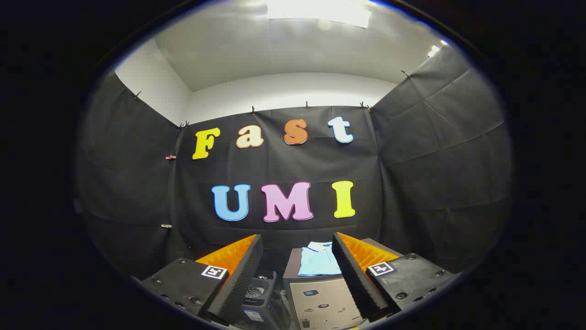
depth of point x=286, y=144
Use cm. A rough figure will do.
It's roughly 114 centimetres from the lens.
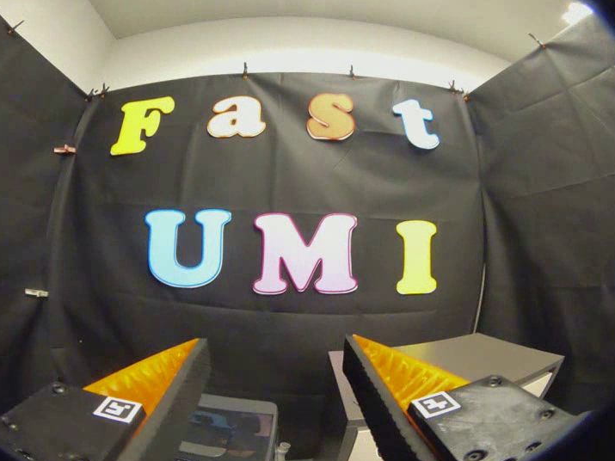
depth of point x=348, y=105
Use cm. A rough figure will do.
It's roughly 108 centimetres from the lens.
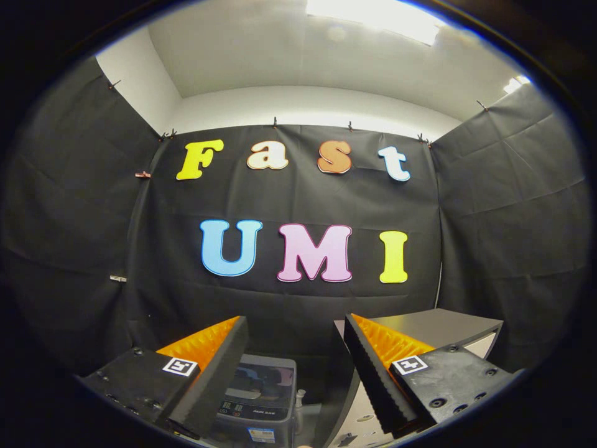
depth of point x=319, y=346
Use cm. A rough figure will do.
It's roughly 77 centimetres from the lens.
